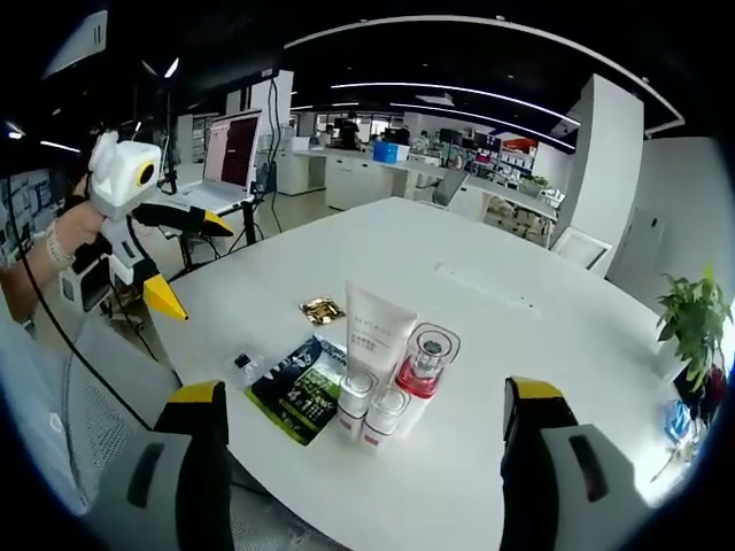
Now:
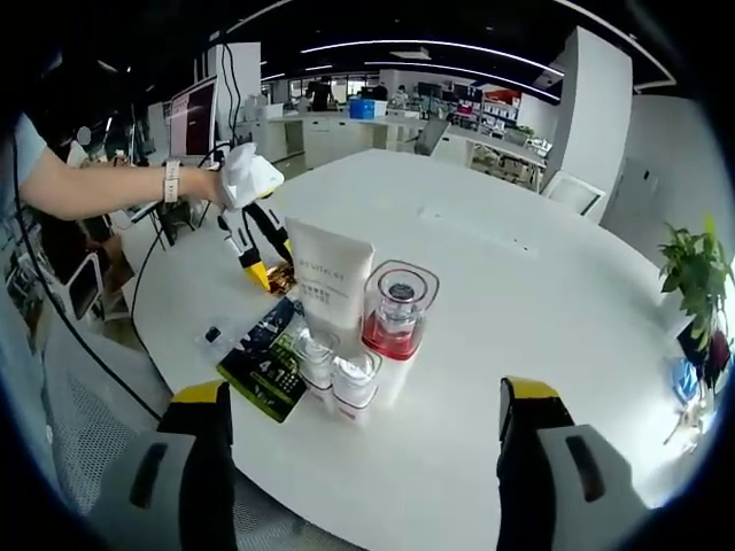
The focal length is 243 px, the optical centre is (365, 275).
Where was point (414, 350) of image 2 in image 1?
[434, 391]
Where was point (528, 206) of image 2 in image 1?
[538, 264]
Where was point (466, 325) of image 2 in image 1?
[472, 374]
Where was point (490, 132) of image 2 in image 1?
[506, 182]
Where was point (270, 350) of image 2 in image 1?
[298, 382]
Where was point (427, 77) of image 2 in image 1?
[449, 123]
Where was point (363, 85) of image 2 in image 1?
[387, 126]
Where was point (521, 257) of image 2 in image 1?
[526, 314]
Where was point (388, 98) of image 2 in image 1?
[410, 142]
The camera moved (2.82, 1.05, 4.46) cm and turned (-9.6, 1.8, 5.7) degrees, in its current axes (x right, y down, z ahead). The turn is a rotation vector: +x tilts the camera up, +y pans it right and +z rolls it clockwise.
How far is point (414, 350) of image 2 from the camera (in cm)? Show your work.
In image 1: (434, 391)
Lens distortion: too large to triangulate
Depth by eye: about 15.1 cm
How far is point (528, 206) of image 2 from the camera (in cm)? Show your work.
In image 1: (538, 264)
Lens distortion: too large to triangulate
Depth by eye: about 67.1 cm
